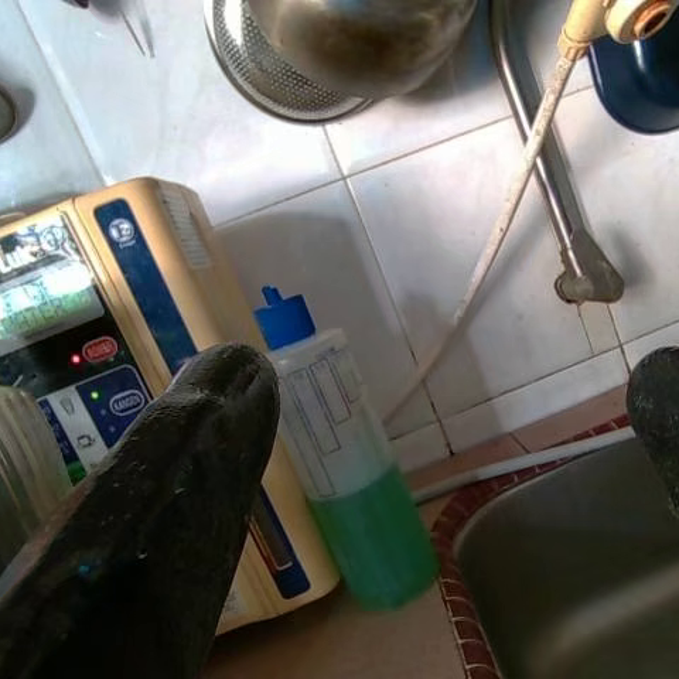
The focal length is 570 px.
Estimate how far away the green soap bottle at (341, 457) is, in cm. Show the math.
Physical size: about 21.4 cm
Edge pixels: (270, 287), (403, 603)
Size in pixels = sqrt((403 - 270)^2 + (603 - 287)^2) = 343 px
Distance from the camera = focal length * physical size / size in pixels = 570 * 21.4 / 343 = 35.6 cm
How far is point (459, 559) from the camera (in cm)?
40.7
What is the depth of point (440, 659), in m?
0.30
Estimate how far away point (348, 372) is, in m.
0.34
